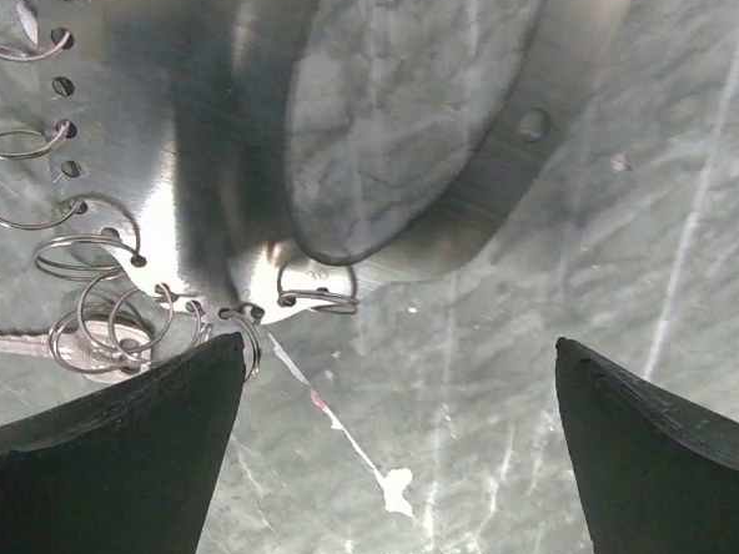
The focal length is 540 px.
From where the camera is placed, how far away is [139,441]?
3.84 inches

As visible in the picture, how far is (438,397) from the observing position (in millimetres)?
192

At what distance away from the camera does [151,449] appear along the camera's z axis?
102 millimetres

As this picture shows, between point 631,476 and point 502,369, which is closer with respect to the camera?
point 631,476

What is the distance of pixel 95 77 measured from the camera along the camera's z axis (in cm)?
12.6

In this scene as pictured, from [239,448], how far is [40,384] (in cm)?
6.5

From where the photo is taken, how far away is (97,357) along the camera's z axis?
6.60 inches

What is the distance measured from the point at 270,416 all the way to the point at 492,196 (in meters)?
0.106

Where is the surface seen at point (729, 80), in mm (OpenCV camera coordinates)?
(97, -53, 137)

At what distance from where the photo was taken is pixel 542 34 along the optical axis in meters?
0.127

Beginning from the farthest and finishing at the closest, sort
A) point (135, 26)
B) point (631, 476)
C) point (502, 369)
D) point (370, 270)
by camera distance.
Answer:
1. point (502, 369)
2. point (370, 270)
3. point (135, 26)
4. point (631, 476)

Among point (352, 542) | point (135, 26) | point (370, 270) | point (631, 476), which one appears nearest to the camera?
point (631, 476)

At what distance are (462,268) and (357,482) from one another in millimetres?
103

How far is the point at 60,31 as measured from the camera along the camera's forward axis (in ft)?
0.394

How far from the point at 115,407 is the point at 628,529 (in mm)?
93

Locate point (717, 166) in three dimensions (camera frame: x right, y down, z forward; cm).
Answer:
(10.3, -3.3, 15.1)

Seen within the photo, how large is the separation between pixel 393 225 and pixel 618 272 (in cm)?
7.7

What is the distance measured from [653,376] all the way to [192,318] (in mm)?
167

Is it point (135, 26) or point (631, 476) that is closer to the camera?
point (631, 476)

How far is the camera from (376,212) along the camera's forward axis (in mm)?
149

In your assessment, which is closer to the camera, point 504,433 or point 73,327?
point 73,327

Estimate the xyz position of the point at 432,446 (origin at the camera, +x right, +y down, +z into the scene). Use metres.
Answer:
(0.025, 0.065, 0.206)

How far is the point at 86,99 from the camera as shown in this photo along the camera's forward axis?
0.128 m
